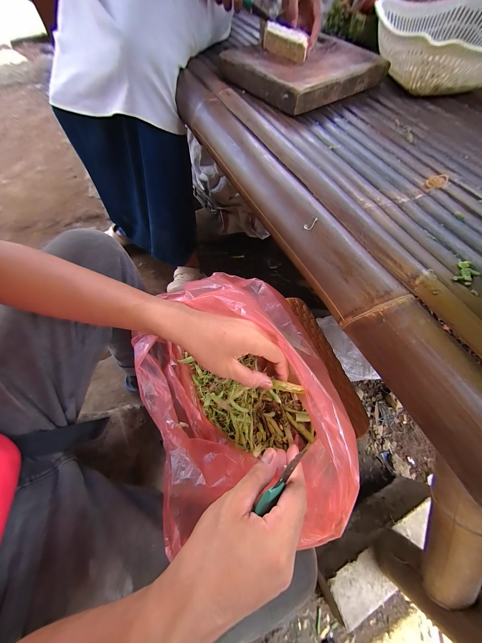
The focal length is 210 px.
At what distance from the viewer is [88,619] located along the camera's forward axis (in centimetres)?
16.4

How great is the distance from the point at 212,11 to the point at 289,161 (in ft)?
1.680

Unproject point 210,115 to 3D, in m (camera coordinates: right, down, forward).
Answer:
(-0.059, -0.400, 0.403)

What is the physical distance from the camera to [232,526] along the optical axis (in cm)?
16.2

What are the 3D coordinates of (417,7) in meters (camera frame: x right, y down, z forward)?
(0.411, -0.732, 0.483)

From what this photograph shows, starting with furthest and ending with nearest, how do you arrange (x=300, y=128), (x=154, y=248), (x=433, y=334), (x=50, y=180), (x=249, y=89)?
(x=50, y=180) > (x=154, y=248) > (x=249, y=89) > (x=300, y=128) > (x=433, y=334)

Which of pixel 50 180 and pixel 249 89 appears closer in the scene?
pixel 249 89

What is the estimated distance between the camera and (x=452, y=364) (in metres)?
0.203

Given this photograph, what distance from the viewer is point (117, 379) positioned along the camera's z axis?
2.207 feet

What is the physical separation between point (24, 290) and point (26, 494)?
0.251 m

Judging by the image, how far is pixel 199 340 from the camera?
0.713ft

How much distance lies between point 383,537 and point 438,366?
1.988ft

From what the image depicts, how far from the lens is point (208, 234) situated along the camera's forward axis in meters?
1.068

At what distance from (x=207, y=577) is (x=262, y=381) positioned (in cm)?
15.1

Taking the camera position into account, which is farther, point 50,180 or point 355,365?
point 50,180

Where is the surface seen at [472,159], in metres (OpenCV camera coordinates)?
(0.412, -0.289, 0.369)

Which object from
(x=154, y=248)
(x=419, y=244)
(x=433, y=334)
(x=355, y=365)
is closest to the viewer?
(x=433, y=334)

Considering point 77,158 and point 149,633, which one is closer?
point 149,633

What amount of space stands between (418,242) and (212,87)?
1.622 ft

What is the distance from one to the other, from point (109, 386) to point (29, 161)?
55.30 inches

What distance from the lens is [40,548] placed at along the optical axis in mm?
242

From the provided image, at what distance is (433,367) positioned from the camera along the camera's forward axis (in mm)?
207

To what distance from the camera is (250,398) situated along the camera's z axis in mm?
310
